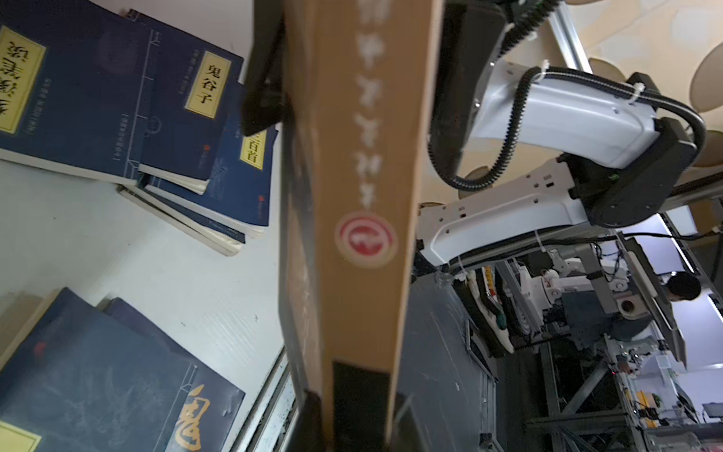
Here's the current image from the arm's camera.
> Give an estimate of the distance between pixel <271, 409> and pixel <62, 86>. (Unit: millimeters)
352 millimeters
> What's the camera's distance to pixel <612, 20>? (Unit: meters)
0.587 meters
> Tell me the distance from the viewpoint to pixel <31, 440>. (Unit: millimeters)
242 millimeters
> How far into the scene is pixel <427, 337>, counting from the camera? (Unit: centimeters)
74.7 centimeters
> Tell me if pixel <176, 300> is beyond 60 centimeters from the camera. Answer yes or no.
no
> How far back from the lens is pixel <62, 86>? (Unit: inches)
12.5 inches
